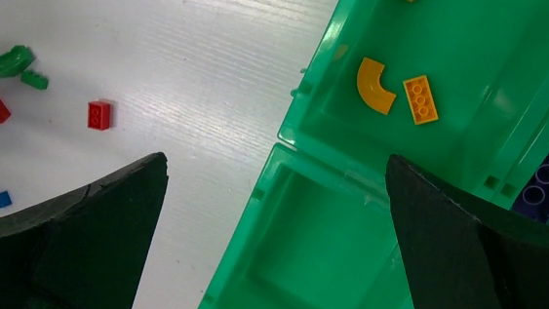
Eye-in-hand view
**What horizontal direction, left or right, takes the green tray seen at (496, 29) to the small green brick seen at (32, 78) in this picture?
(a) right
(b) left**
b

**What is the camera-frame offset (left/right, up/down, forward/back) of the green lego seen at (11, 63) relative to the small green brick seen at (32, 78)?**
16 mm left, 13 mm up, 6 mm back.

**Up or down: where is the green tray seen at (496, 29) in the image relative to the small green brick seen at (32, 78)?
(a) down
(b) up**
b

